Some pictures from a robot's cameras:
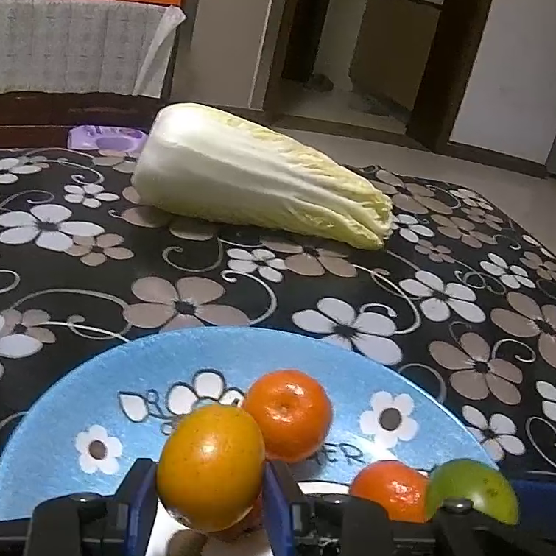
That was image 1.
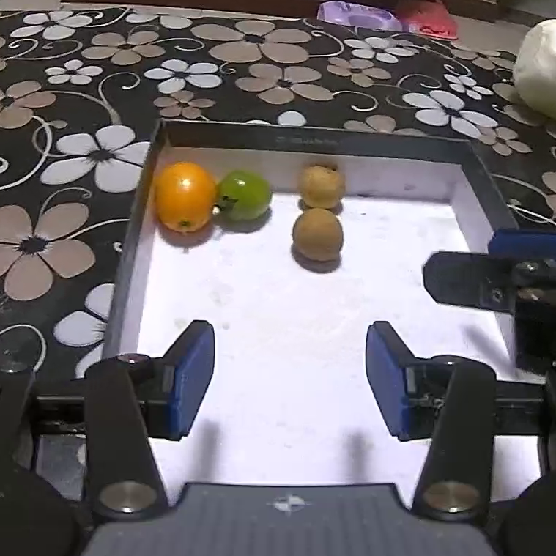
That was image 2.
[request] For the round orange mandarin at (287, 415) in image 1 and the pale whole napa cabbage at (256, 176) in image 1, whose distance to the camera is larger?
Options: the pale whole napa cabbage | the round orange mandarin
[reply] the pale whole napa cabbage
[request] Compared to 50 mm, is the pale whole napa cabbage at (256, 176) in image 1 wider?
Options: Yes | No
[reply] Yes
